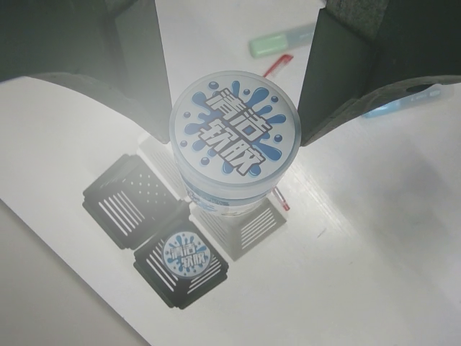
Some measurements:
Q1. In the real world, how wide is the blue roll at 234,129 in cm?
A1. Probably around 6.2 centimetres.

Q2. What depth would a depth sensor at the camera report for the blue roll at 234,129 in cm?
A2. Looks like 13.2 centimetres.

